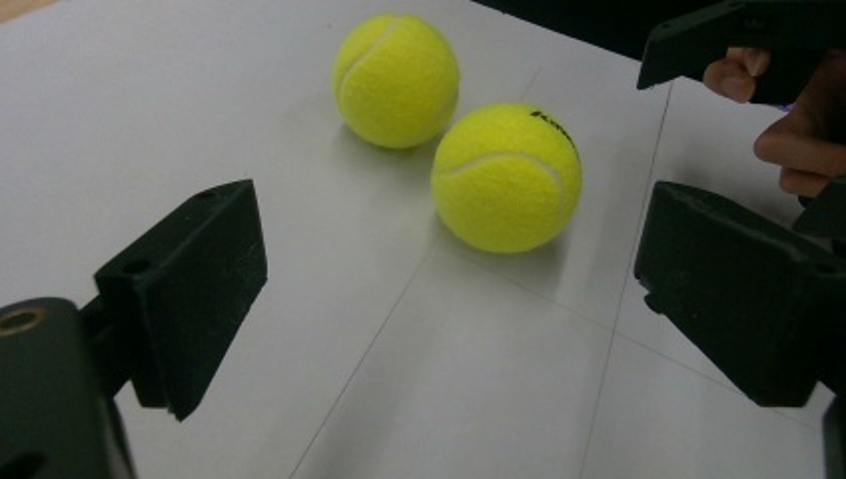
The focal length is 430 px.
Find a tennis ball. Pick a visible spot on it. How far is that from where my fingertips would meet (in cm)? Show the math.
Where the fingertips would meet: pixel (441, 220), depth ≈ 10.8 cm
Tennis ball: pixel (396, 74), depth ≈ 19.7 cm
Forward = object depth − fingertip depth = 19.7 − 10.8 = 8.9 cm
Right of the fingertips ≈ -1.7 cm
Down from the fingertips ≈ -7.1 cm
Total distance = √(forward² + right² + down²) = √(8.9² + (-1.7)² + (-7.1)²) = 11.5 cm
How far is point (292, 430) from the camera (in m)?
0.155
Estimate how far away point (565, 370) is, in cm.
18.3
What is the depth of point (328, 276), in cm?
19.3
